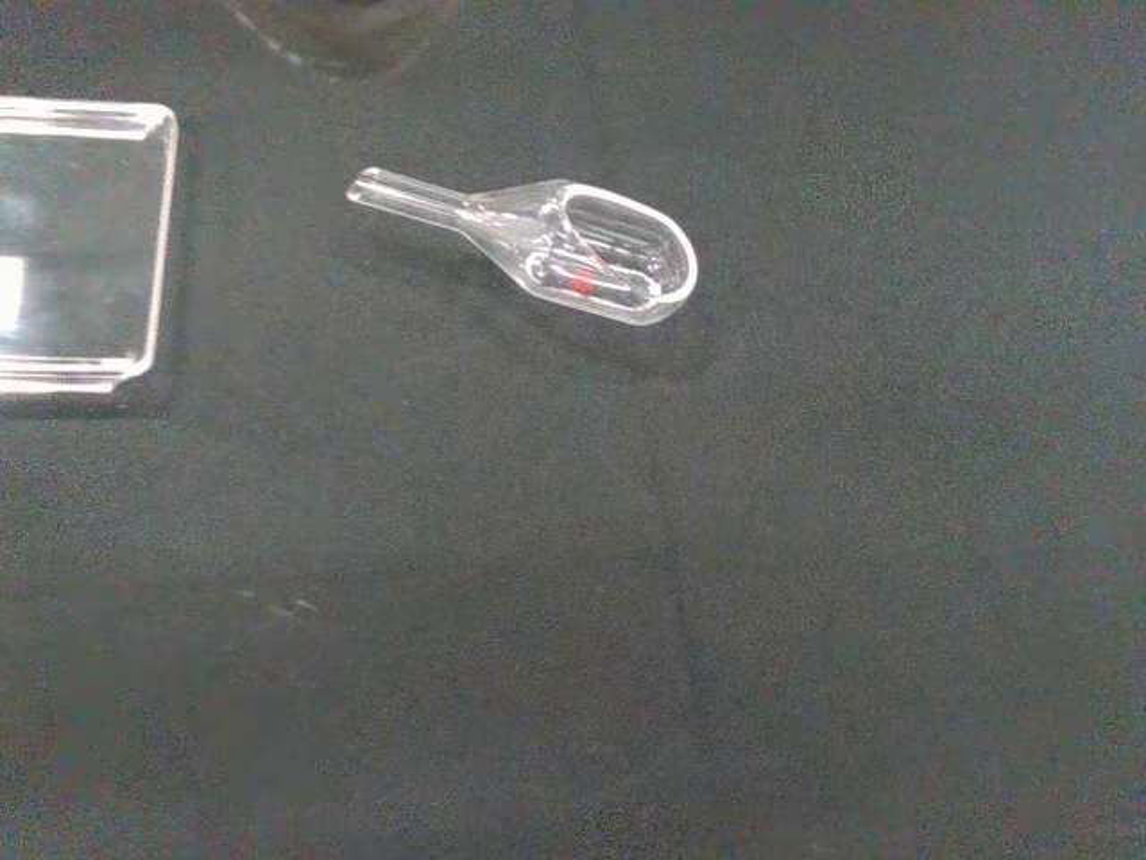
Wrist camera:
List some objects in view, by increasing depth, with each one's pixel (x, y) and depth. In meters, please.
clear plastic tray: [86, 187]; 0.329 m
clear glass scoop: [584, 248]; 0.338 m

